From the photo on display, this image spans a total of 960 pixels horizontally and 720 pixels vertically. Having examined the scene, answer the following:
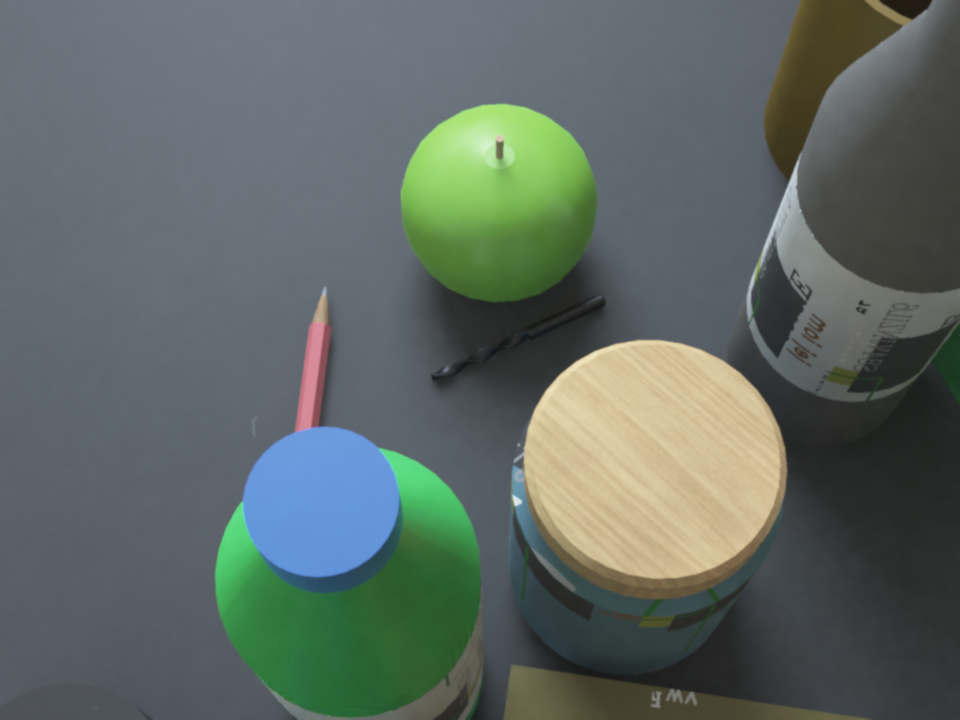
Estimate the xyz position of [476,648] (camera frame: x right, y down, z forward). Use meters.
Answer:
(-0.001, 0.074, 0.349)

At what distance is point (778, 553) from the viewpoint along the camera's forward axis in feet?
1.44

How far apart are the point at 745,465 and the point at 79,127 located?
29.2 cm

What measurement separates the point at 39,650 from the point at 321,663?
0.17m

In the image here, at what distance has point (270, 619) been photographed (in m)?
0.29

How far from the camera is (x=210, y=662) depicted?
1.401ft

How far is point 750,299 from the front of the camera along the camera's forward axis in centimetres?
42.3

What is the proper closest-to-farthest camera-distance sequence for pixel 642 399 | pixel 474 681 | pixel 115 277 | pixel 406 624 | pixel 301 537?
1. pixel 301 537
2. pixel 406 624
3. pixel 642 399
4. pixel 474 681
5. pixel 115 277

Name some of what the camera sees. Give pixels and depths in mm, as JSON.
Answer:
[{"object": "jar", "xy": [642, 504], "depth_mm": 336}]

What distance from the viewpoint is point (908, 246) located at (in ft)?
1.08

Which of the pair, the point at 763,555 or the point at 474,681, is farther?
the point at 474,681

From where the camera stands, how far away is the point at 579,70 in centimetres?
51.3

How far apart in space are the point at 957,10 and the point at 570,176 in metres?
0.17

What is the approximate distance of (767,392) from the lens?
437 mm

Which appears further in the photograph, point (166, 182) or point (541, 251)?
point (166, 182)

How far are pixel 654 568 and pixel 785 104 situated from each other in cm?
20.7

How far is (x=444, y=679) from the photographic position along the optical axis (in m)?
0.32

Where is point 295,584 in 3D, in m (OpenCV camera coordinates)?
(-0.036, 0.044, 0.267)
